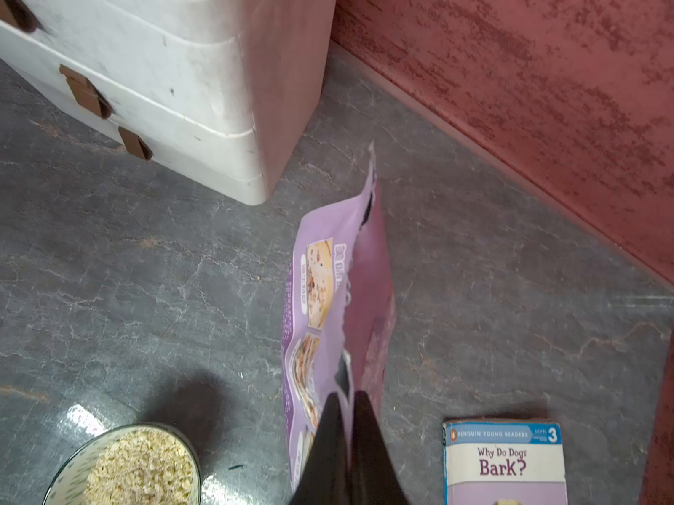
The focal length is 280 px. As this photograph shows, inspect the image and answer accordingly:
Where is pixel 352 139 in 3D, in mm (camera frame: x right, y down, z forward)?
(23, -149, 398)

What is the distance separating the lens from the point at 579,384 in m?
0.397

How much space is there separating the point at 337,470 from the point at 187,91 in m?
0.199

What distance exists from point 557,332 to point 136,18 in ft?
1.766

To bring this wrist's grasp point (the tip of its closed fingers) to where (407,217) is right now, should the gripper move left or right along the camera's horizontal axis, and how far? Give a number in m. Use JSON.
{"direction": "right", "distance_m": 0.095}

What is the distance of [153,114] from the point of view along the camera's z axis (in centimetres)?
22.3

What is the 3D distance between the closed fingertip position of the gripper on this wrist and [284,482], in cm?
29.5

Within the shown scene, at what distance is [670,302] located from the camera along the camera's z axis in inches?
17.68

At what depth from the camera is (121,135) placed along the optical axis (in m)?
0.291

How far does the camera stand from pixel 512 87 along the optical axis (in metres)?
0.355

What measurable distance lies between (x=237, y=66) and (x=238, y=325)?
10.09 inches

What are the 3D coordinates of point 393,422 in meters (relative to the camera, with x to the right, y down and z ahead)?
(0.069, 0.193, 0.346)

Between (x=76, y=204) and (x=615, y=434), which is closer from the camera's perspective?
(x=76, y=204)

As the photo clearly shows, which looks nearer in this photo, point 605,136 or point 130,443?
point 130,443

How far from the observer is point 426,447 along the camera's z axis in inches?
13.72

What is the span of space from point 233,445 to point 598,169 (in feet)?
1.867

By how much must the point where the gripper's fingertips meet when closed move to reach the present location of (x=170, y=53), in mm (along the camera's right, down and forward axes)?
(-89, -145, 51)

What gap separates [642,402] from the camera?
1.348ft

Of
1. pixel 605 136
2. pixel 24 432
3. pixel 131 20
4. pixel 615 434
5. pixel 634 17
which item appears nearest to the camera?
pixel 131 20

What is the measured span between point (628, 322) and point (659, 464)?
0.606 feet

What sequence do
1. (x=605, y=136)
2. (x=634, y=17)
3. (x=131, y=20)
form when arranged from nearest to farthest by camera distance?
(x=131, y=20) < (x=634, y=17) < (x=605, y=136)

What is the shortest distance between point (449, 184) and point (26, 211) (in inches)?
20.28

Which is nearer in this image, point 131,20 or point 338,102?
point 131,20

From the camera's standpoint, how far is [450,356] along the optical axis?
0.372m

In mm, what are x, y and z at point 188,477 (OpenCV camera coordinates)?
(-140, 199, 277)

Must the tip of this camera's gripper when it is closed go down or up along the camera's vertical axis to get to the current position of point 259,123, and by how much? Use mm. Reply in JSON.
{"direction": "up", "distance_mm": 140}

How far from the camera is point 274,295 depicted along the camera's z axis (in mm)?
346
